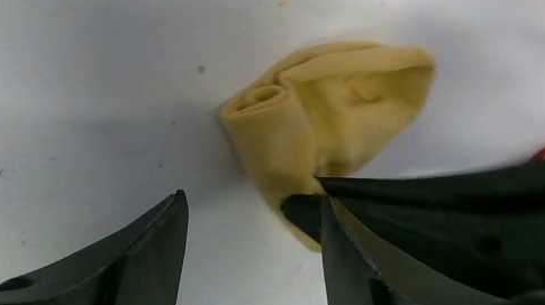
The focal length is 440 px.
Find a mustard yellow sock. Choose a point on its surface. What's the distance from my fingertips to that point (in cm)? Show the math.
Where the fingertips would meet: at (253, 206), depth ≈ 14.9 cm
Mustard yellow sock: at (332, 103), depth ≈ 18.5 cm
Forward = object depth - fingertip depth = 18.5 - 14.9 = 3.6 cm
Right of the fingertips ≈ 3.1 cm
Down from the fingertips ≈ -3.9 cm
Straight-line distance = √(forward² + right² + down²) = √(3.6² + 3.1² + (-3.9)²) = 6.1 cm
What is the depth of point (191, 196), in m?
0.183
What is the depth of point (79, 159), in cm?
15.3
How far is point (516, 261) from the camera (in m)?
0.123
